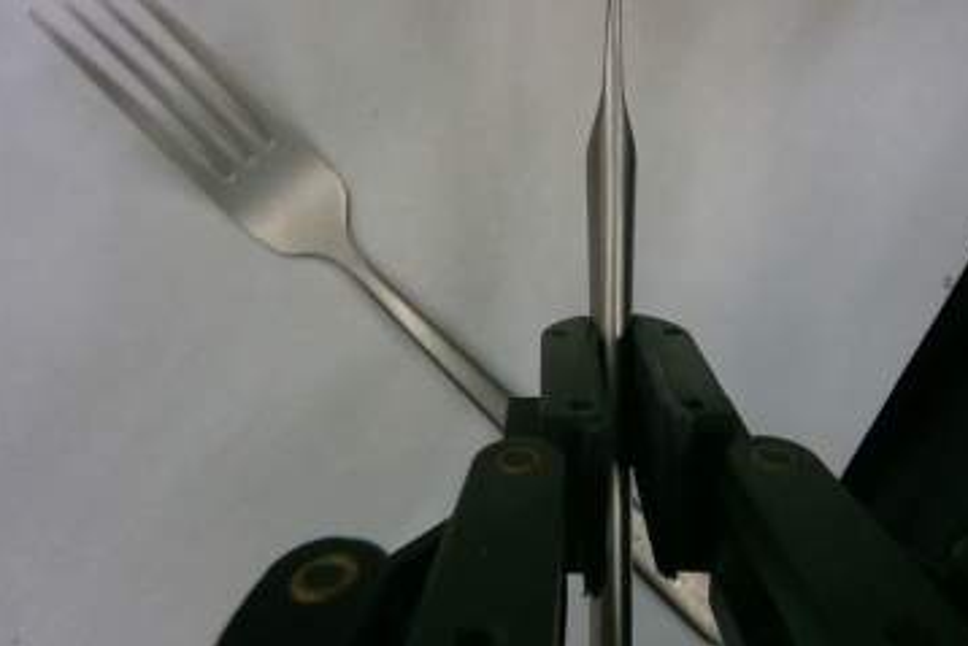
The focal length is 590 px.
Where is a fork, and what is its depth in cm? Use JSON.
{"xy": [250, 158], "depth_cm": 13.2}
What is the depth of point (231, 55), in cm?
13.4
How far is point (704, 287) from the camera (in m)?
0.145
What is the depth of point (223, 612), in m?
0.128
